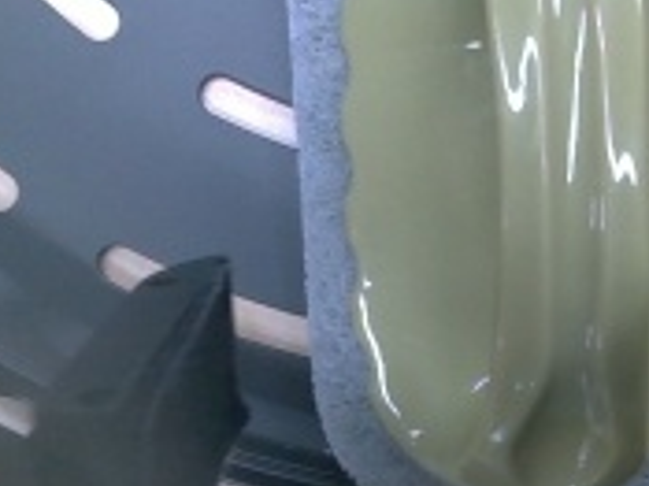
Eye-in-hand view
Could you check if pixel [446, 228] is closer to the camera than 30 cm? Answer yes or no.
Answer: Yes.
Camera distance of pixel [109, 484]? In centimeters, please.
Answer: 7.1 cm.
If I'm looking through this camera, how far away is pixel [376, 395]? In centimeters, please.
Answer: 14.1 cm.
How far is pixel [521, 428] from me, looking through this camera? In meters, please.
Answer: 0.125 m.
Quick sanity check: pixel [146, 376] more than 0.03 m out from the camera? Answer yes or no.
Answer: Yes.
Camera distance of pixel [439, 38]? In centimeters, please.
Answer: 12.9 cm.
